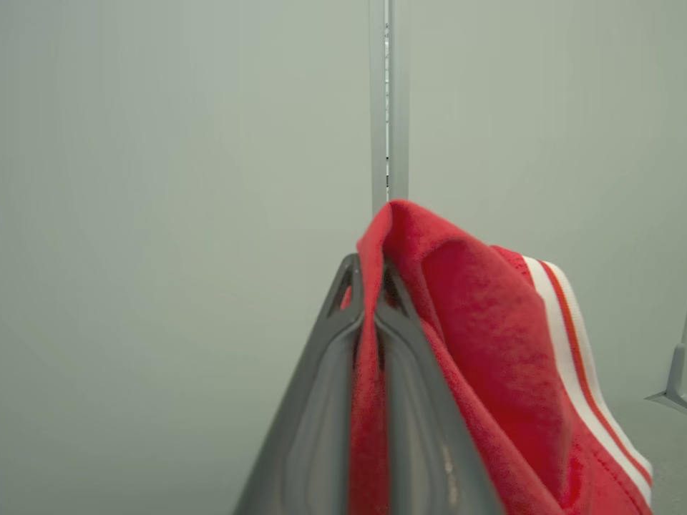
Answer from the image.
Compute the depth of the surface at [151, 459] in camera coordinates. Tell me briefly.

It's roughly 54.4 cm from the lens.

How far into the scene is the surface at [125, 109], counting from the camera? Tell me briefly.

The depth is 42.1 cm.

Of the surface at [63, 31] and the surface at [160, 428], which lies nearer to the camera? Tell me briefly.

The surface at [63, 31] is nearer the lens.

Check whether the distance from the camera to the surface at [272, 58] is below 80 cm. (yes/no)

Yes

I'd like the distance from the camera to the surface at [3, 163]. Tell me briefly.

About 40.2 cm.

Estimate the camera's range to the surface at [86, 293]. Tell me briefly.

Roughly 46.1 cm.

